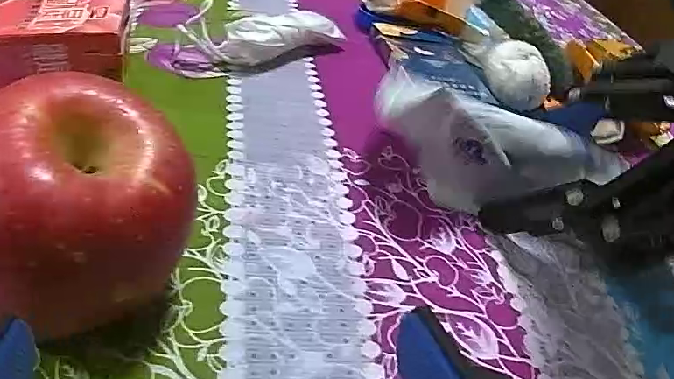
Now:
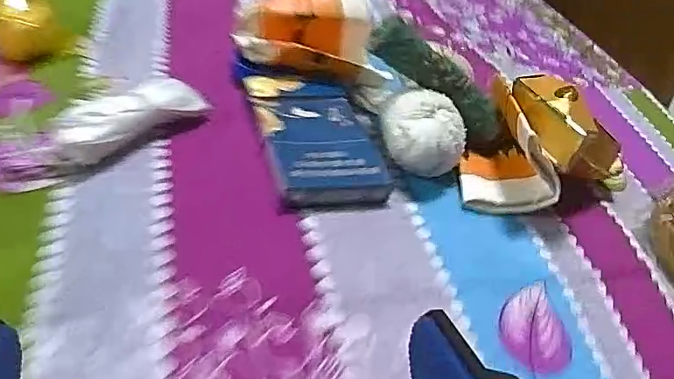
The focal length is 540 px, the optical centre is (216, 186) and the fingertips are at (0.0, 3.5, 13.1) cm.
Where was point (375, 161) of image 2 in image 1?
[482, 89]
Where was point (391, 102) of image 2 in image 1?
[490, 51]
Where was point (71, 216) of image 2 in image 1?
[242, 98]
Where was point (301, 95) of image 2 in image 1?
[418, 39]
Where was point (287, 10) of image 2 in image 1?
out of view
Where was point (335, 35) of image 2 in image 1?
out of view
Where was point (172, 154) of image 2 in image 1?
[317, 68]
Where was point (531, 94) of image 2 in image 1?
[601, 50]
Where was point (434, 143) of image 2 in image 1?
[530, 77]
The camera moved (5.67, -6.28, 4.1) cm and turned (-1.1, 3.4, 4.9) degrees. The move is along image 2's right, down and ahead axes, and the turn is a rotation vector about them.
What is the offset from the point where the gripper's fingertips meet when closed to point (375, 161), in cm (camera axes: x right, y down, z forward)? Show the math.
Same point in image 1: (482, 89)
Lens distortion: too large to triangulate
Depth ≈ 25.0 cm
Right of the camera ≈ 7.6 cm
Down from the camera ≈ -1.2 cm
From the fingertips = (right, down, depth) - fingertips = (7.6, -1.2, 25.0) - (0.0, 3.5, 13.1) = (7.6, -4.7, 11.9) cm
Is that point where the fingertips would close? no
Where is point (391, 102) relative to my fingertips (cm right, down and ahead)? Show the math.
Same point in image 1: (490, 51)
Lens distortion: too large to triangulate
Depth ≈ 26.6 cm
Right of the camera ≈ 9.0 cm
Down from the camera ≈ -4.3 cm
From the fingertips = (right, down, depth) - fingertips = (9.0, -4.3, 26.6) - (0.0, 3.5, 13.1) = (9.0, -7.8, 13.5) cm
Is that point where the fingertips would close? no
